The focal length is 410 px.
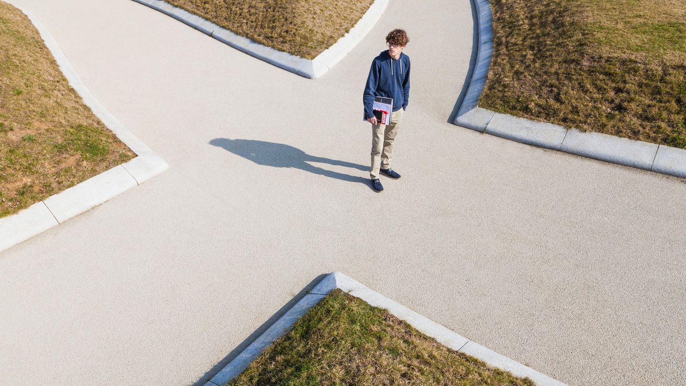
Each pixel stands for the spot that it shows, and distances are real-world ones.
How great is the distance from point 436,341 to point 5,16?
13.4 meters

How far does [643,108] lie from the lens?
261 inches

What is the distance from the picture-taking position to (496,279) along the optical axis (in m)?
4.81

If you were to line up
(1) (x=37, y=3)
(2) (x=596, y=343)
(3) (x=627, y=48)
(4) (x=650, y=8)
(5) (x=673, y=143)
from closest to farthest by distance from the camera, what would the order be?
(2) (x=596, y=343) < (5) (x=673, y=143) < (3) (x=627, y=48) < (4) (x=650, y=8) < (1) (x=37, y=3)

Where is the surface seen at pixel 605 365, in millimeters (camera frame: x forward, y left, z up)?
(3887, -2494, -1642)

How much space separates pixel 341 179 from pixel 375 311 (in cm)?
267

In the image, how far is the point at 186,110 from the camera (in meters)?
8.24

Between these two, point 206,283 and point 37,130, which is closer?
point 206,283

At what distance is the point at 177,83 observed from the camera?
9.13m

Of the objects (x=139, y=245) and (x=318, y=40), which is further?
(x=318, y=40)

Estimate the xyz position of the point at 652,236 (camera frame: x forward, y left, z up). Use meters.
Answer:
(5.13, -3.88, -0.54)

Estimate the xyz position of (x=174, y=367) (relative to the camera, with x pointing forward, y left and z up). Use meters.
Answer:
(4.11, 1.69, -1.75)

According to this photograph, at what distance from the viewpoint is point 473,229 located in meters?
5.47

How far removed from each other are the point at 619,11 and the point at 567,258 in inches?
286

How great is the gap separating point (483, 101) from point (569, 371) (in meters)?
5.22

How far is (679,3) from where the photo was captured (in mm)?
9289

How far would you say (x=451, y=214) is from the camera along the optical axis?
572cm

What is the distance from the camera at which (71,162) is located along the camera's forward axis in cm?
638

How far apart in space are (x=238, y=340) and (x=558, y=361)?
3.21 metres

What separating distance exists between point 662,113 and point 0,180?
397 inches

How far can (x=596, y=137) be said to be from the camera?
652cm

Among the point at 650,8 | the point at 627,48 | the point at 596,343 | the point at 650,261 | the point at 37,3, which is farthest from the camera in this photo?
the point at 37,3

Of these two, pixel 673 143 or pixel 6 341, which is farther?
pixel 673 143
